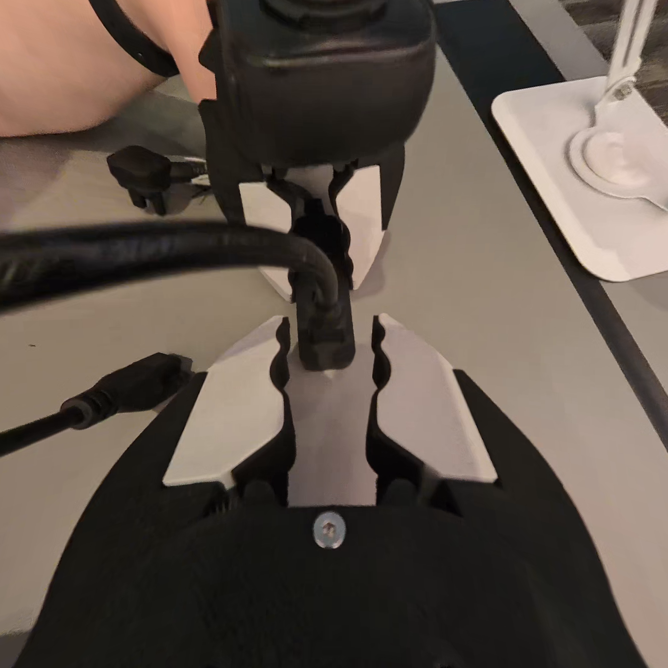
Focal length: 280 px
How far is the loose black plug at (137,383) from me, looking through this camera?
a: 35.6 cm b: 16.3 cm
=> b
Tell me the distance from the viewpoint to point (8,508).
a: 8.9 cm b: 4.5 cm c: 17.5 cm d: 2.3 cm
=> c
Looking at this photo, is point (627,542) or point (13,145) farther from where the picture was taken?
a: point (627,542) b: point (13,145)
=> b
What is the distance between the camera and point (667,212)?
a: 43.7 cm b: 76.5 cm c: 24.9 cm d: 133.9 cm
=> c
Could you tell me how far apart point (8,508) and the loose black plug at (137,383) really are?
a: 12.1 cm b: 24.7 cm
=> a
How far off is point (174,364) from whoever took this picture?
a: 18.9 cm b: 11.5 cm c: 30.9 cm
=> a
